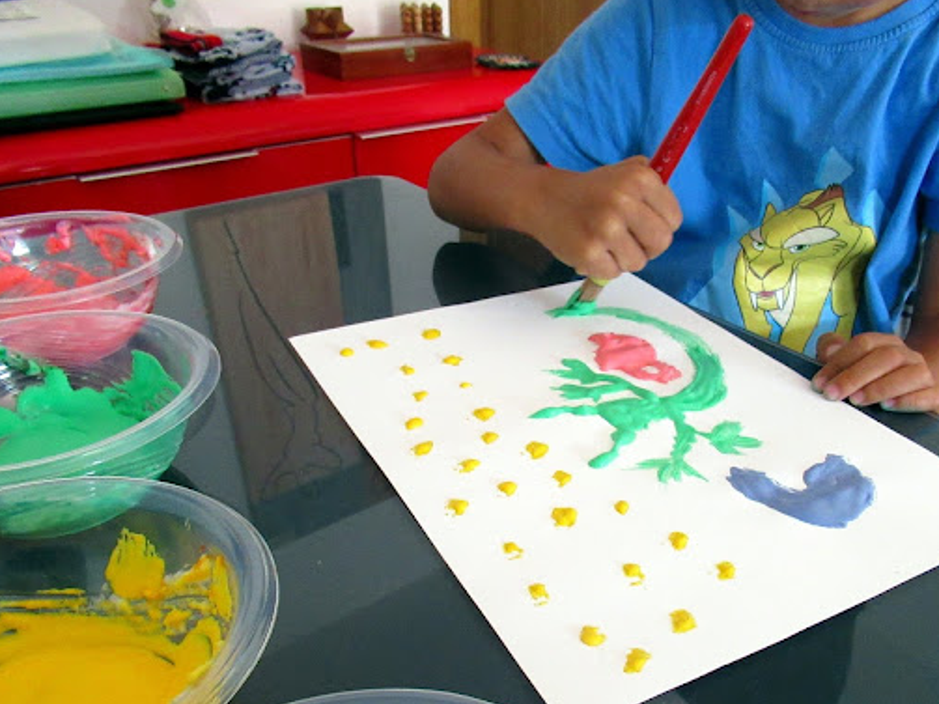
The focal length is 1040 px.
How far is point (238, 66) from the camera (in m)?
1.230
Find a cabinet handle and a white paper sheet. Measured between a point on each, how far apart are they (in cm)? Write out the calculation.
Cabinet handle: pixel (167, 167), depth ≈ 114.0 cm
White paper sheet: pixel (656, 512), depth ≈ 48.0 cm
Gap across the image ≈ 58.2 cm
Depth gap = 114.0 - 48.0 = 66.0 cm
Total distance = √(gap across the image² + depth gap²) = √(58.2² + 66.0²) = 88.0 cm
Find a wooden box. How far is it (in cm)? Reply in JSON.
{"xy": [387, 56], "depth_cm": 135.9}
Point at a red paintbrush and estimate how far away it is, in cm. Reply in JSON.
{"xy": [689, 120], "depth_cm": 61.5}
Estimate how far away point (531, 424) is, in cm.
53.3
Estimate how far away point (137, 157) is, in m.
1.113
